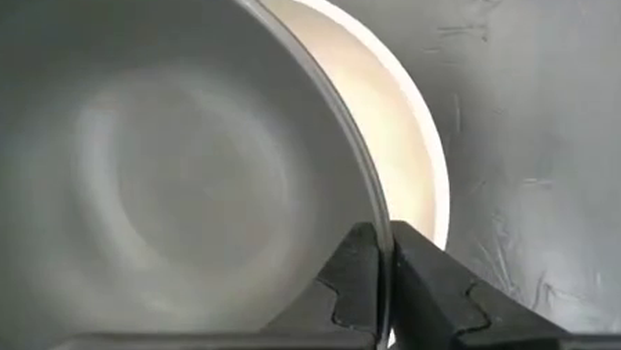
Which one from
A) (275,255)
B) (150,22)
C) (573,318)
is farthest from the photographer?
(573,318)

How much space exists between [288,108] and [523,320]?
0.09m

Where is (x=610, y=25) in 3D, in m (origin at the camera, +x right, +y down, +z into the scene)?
(0.120, -0.060, 0.170)

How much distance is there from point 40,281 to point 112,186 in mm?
41

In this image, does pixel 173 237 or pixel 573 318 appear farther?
pixel 573 318

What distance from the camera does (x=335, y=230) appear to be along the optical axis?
13.1 centimetres

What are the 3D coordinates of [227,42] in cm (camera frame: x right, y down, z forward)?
(-2.2, -3.6, 12.3)

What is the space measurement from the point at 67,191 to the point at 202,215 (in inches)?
1.89

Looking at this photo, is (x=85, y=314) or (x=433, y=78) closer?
(x=85, y=314)

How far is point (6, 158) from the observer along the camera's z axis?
0.498 feet

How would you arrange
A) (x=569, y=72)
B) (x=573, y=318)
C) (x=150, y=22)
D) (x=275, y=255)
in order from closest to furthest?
(x=150, y=22), (x=275, y=255), (x=569, y=72), (x=573, y=318)

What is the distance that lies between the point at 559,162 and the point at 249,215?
5.26 inches

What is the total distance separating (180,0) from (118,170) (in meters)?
0.07

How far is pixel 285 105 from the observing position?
0.13m

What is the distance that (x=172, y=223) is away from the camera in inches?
6.28

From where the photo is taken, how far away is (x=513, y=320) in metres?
0.06

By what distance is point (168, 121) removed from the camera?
0.15 m

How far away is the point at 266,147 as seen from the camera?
0.464ft

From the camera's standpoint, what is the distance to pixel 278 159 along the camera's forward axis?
0.462 feet

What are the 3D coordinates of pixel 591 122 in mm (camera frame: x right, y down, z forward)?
(118, -22, 180)

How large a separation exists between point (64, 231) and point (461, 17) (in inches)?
6.84

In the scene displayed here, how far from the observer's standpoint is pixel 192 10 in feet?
0.38

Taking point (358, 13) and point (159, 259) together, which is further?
point (358, 13)
